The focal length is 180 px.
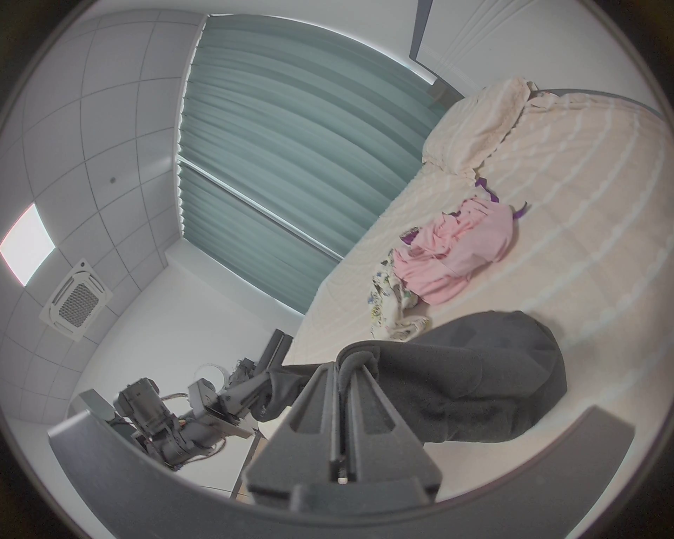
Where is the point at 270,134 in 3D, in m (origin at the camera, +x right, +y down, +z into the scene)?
(-0.601, -1.230, 1.361)

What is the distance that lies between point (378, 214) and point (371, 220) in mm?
91

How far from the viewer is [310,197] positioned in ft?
5.589

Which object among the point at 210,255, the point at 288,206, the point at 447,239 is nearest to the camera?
the point at 447,239

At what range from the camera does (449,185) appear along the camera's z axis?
54.3 centimetres

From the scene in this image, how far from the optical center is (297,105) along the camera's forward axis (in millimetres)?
1155

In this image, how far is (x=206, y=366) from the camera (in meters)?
2.199

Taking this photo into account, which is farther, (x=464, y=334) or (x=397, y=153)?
(x=397, y=153)

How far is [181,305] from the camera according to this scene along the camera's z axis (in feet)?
7.834

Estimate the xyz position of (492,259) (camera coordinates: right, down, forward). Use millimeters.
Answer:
(278, -19, 261)

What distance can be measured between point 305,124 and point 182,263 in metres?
2.969

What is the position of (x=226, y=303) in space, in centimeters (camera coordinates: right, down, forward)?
(-181.1, 55.5, 270.4)

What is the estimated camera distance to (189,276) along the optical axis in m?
2.607

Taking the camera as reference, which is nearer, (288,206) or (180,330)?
(288,206)

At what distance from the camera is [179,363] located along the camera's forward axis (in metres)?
2.017

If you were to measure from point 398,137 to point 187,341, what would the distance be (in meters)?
3.657

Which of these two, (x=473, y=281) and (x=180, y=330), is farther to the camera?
(x=180, y=330)

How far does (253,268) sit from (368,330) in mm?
2559

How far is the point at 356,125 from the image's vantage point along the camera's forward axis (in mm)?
1189

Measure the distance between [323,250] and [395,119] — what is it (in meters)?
1.468

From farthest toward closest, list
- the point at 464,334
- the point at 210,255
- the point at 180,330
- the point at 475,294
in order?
the point at 210,255 → the point at 180,330 → the point at 475,294 → the point at 464,334

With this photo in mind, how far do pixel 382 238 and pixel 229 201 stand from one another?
1.975m

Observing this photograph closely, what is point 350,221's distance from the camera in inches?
69.88
